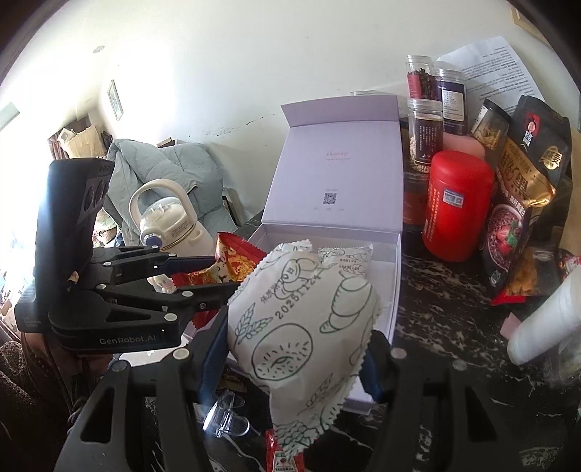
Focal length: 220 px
[INFO] pixel x=440, y=99 camera depth: 24.9 centimeters
[INFO] pixel x=245, y=411 z distance from camera: 19.9 centimeters
[INFO] more distant of pixel x=98, y=284 / pixel x=214, y=96: pixel x=214, y=96
[INFO] range pixel x=214, y=96 to pixel x=245, y=411: 91.0 centimeters
[INFO] further back: pixel x=286, y=434 or pixel x=206, y=109: pixel x=206, y=109
[INFO] measured depth of pixel x=306, y=113: 38.0 centimeters
